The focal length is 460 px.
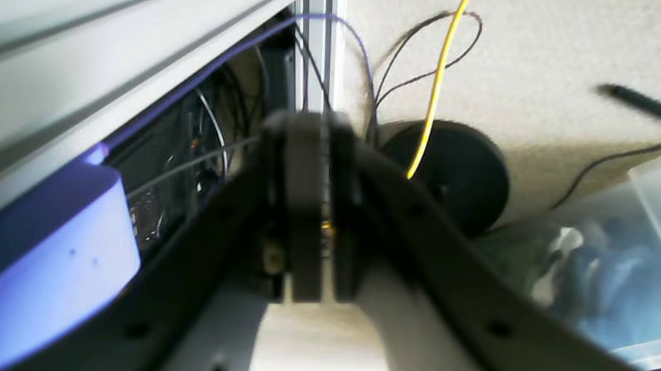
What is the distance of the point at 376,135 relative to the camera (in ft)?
2.33

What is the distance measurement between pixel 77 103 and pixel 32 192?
0.03 m

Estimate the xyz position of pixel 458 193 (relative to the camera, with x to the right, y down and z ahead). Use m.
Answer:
(0.195, 0.012, 0.706)

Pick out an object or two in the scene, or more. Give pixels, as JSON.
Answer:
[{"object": "yellow cable", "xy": [456, 18]}]

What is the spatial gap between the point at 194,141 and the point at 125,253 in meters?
0.52

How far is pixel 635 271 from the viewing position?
57.6cm

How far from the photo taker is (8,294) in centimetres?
11.4

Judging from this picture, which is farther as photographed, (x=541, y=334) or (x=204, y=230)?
(x=204, y=230)

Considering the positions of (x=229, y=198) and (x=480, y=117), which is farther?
(x=480, y=117)

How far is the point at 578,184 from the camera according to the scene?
0.69 m

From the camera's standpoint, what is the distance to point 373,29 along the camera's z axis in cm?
62.2

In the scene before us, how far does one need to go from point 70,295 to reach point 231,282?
0.292 ft

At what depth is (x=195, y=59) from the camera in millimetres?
227

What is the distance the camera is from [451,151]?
67.2 centimetres

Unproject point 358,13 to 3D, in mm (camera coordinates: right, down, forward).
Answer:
(38, -234, 614)

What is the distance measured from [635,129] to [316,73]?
1.460 feet

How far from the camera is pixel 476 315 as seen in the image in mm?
62

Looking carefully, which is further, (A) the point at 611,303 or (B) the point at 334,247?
(A) the point at 611,303
